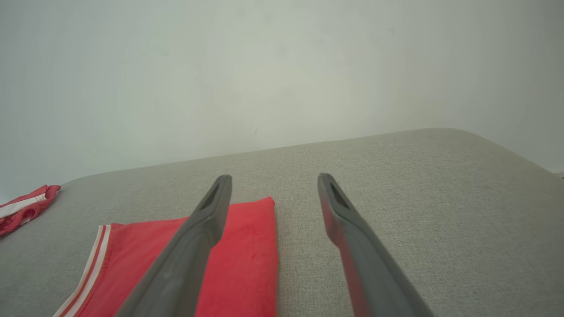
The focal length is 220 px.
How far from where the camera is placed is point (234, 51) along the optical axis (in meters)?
0.543

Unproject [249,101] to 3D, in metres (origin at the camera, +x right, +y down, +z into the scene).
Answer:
(-0.095, -0.204, 0.598)

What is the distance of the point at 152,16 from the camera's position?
520mm

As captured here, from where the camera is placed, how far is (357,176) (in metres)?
0.325

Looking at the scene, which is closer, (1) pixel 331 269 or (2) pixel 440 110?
(1) pixel 331 269

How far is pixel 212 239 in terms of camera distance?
0.084 m

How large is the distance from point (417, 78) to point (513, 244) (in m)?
0.482

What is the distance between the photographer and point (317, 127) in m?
0.619

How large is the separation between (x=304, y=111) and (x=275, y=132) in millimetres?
103

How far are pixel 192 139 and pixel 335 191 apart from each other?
0.653 metres

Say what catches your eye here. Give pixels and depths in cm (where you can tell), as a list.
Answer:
- crumpled garment (22, 207)
- folded garment (247, 255): 21.2 cm

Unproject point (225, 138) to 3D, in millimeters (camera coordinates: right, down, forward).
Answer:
(-176, -109, 656)

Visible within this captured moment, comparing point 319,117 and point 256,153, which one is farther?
point 319,117

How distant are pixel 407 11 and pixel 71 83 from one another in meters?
0.935

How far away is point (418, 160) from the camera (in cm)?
34.1

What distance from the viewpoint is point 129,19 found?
52.5cm

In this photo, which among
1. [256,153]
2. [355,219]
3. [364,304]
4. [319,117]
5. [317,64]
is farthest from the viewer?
[319,117]

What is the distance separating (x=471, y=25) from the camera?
477 mm
